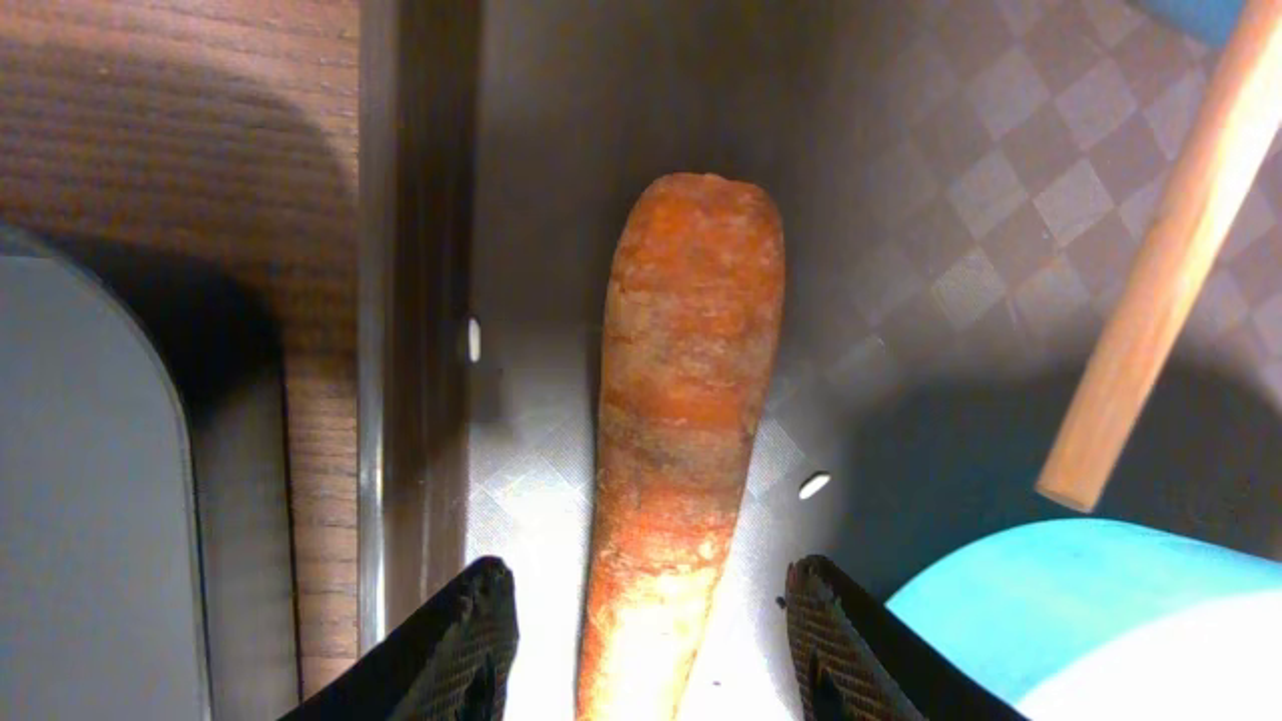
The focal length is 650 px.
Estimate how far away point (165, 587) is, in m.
0.119
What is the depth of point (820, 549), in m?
0.132
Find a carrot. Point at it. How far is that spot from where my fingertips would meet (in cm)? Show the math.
Where the fingertips would meet: at (639, 592), depth ~ 9.5 cm
Carrot: at (696, 273), depth ~ 9.0 cm
Forward = object depth - fingertip depth = 9.0 - 9.5 = -0.5 cm
Right of the fingertips ~ 0.8 cm
Down from the fingertips ~ -4.6 cm
Total distance = sqrt(forward**2 + right**2 + down**2) = sqrt((-0.5)**2 + 0.8**2 + (-4.6)**2) = 4.7 cm
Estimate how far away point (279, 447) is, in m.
0.112
